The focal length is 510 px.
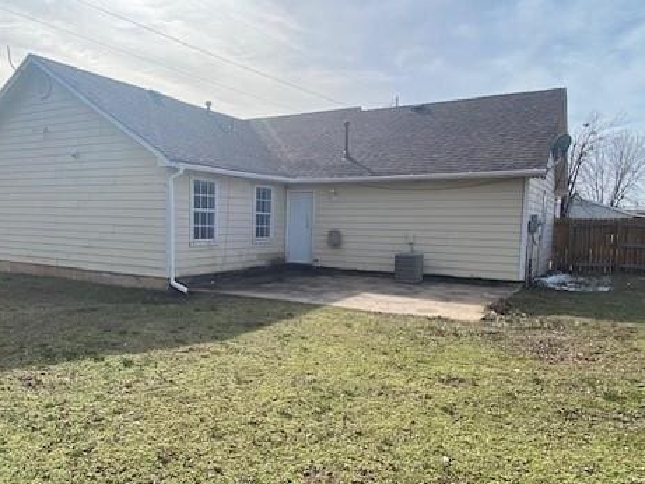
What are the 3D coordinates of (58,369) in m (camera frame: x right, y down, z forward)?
(-2.65, 1.28, 4.82)

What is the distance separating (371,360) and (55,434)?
3.22 metres

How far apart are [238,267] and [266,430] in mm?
8863

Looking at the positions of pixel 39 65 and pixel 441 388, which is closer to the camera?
pixel 441 388

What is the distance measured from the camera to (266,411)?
3.90 meters

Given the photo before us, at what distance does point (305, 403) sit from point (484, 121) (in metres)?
11.7

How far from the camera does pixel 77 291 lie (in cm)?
982

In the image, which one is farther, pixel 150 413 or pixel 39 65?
pixel 39 65

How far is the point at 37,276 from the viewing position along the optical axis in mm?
11730

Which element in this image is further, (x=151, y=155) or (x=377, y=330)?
(x=151, y=155)

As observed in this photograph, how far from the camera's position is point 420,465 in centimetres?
312

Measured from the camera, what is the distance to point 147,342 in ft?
19.9

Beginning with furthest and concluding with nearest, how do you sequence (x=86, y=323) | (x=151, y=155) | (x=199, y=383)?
(x=151, y=155), (x=86, y=323), (x=199, y=383)

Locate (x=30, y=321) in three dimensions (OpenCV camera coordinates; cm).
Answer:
(-426, 115, 702)

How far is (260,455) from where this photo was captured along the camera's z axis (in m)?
3.17

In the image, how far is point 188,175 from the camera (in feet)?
34.1

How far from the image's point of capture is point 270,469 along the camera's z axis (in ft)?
9.81

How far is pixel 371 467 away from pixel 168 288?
7796mm

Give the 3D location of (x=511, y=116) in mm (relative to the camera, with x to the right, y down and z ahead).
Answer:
(4783, -3174, 13670)

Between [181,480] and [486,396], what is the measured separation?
9.10ft

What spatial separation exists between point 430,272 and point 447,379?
7824mm

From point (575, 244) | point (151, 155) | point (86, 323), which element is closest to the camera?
point (86, 323)

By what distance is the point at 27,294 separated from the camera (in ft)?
30.6
